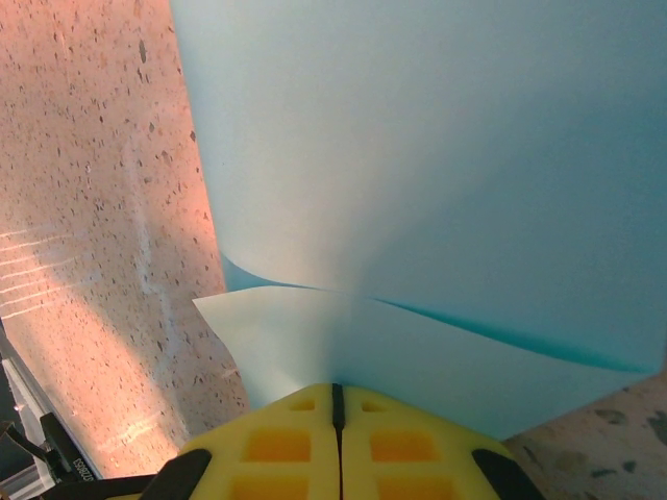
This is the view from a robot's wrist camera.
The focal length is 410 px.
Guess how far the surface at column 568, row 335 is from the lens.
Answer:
5.8 centimeters
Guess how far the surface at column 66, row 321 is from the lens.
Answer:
25.3 centimeters
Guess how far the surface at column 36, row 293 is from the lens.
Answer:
28.9 centimeters
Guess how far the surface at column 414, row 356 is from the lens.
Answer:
7.7 centimeters
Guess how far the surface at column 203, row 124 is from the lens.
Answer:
10.1 centimeters
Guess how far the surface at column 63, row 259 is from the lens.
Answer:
22.0 centimeters
